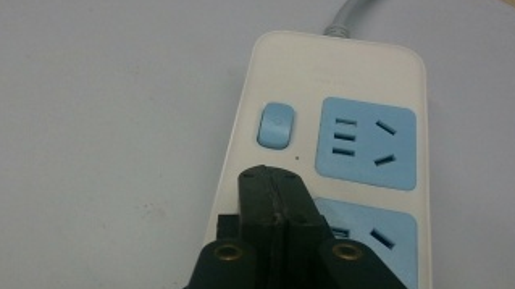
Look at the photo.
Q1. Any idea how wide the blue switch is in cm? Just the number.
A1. 1.1

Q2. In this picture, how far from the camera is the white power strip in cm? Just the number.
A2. 13.8

